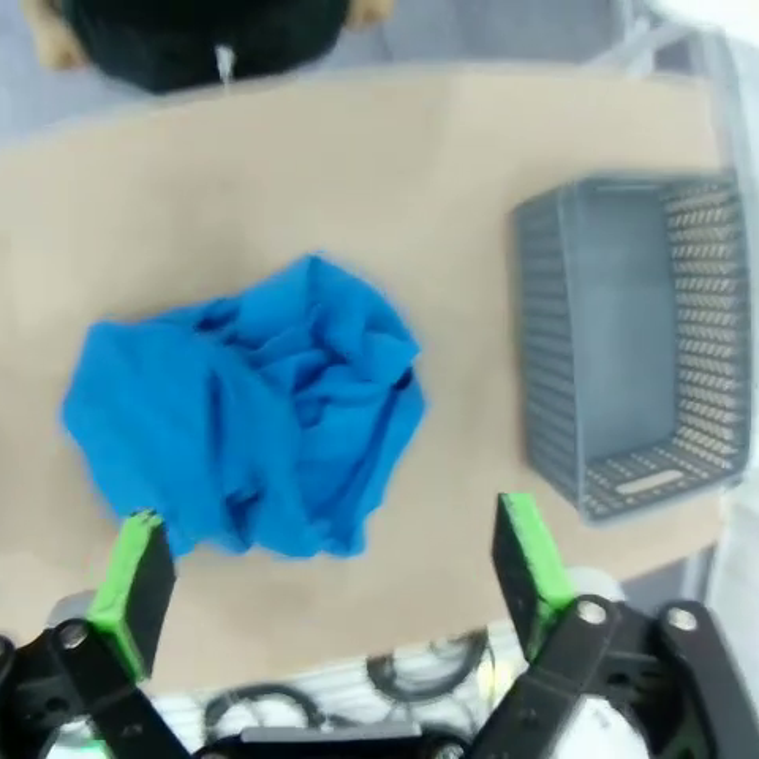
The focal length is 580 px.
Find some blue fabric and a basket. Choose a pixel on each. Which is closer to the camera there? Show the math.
Blue fabric: at (253, 415), depth ~ 38.9 cm
Basket: at (633, 261), depth ~ 55.1 cm
Depths: 38.9 < 55.1
Closer to the camera: blue fabric
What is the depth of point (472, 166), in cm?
51.0
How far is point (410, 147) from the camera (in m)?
0.50
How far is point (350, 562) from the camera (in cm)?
57.3
